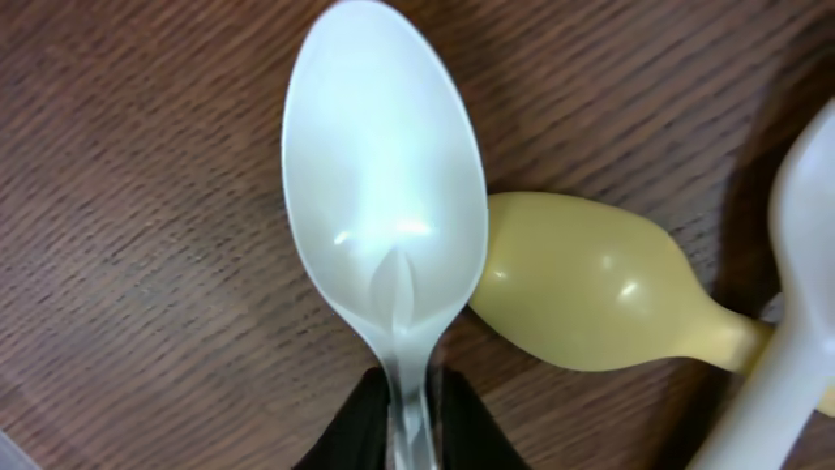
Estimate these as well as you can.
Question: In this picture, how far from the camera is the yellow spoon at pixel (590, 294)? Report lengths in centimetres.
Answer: 8.2 cm.

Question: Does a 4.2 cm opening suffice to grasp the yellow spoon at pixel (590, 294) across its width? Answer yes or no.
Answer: Yes.

